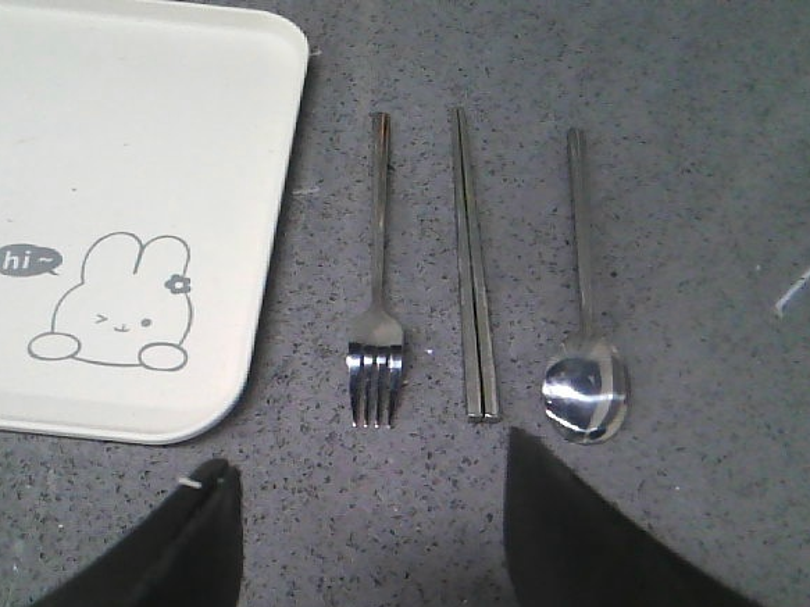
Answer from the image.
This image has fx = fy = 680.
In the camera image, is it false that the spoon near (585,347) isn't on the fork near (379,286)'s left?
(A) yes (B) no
(B)
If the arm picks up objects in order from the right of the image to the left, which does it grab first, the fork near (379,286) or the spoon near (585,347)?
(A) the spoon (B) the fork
(A)
